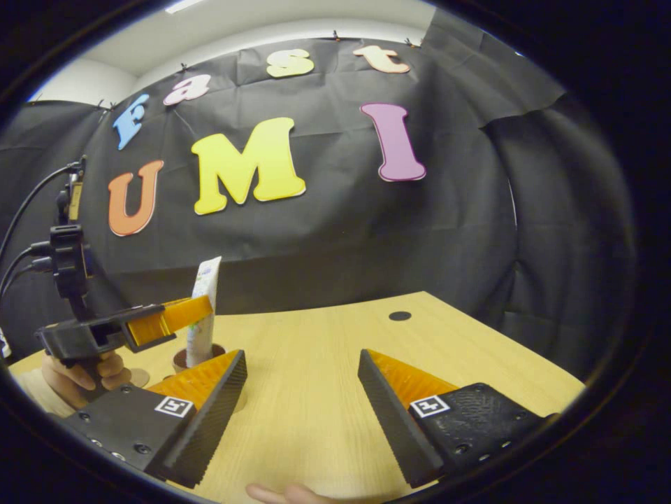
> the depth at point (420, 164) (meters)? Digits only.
0.589
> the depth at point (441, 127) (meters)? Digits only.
0.588
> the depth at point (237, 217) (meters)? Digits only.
0.597
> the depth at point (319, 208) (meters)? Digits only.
0.603
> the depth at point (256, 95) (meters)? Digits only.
0.601
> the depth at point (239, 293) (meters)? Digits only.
0.599
